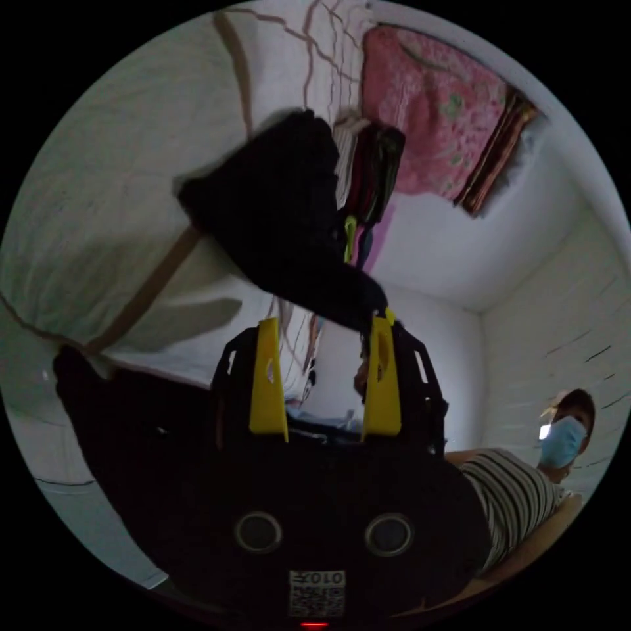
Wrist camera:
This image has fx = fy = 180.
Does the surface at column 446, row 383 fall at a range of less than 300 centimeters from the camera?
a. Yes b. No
a
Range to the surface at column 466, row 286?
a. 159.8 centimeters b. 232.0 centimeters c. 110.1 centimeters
b
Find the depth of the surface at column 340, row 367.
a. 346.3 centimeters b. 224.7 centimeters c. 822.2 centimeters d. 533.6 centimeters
b
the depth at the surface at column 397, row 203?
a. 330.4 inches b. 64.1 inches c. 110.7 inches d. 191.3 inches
b
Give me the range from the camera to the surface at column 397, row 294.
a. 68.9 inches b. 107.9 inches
b
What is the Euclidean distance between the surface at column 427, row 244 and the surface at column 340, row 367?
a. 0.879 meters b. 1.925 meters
b
